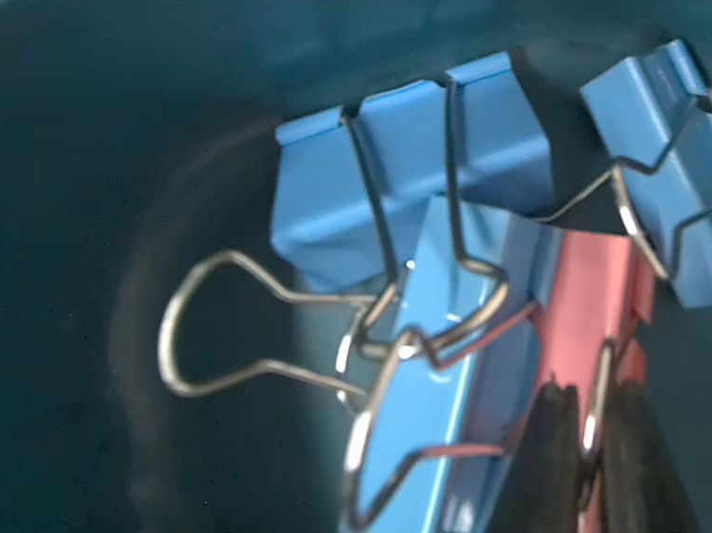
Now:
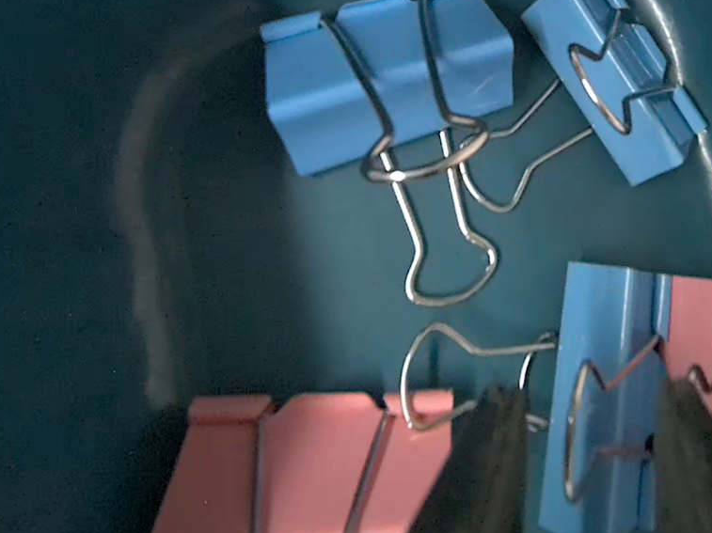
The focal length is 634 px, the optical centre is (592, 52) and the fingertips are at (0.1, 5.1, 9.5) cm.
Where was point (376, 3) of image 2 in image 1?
[402, 93]
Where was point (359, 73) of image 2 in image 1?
[371, 190]
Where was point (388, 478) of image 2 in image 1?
out of view
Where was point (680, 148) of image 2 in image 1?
out of view
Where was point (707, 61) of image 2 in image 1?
out of view
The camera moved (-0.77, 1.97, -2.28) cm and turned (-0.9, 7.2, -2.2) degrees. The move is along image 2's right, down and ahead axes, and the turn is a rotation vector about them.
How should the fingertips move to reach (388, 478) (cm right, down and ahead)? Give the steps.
Same point in image 1: out of view, so can't triangulate
Estimated depth ≈ 12.2 cm
Right of the camera ≈ -3.9 cm
Down from the camera ≈ 7.7 cm
From the fingertips = (right, down, depth) - fingertips = (-3.9, 7.7, 12.2) - (0.1, 5.1, 9.5) = (-4.0, 2.6, 2.7) cm
Is that point where the fingertips would close? no
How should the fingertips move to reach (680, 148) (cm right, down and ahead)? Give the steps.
Same point in image 1: out of view, so can't triangulate
Estimated depth ≈ 15.4 cm
Right of the camera = (x - centre x) * depth / focal length = (680 - 592) * 15.4 / 634 = 2.1 cm
Down from the camera = (y - centre y) * depth / focal length = (148 - 52) * 15.4 / 634 = 2.3 cm
From the fingertips = (right, down, depth) - fingertips = (2.1, 2.3, 15.4) - (0.1, 5.1, 9.5) = (2.0, -2.8, 5.9) cm
Is that point where the fingertips would close? no
